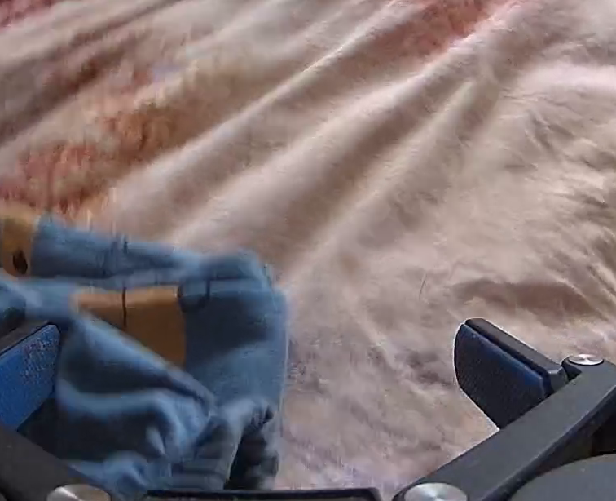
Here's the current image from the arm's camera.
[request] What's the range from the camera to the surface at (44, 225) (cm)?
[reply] 20 cm.
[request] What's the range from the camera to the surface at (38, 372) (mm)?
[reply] Its depth is about 121 mm.
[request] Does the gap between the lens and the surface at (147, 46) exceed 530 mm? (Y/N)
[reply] N
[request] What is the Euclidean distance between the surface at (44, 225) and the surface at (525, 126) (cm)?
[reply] 19 cm or so.
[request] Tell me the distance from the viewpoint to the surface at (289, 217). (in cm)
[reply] Around 21 cm.
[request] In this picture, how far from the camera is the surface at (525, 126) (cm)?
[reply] I'd say 23 cm.
